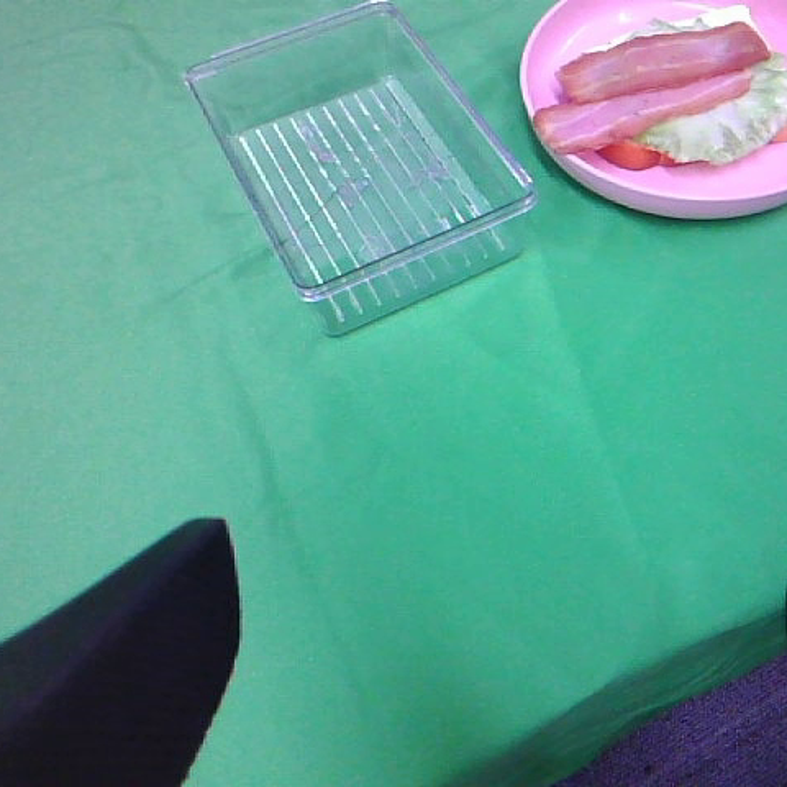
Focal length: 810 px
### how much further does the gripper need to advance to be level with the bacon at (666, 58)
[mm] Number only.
422

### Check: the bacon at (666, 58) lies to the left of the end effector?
No

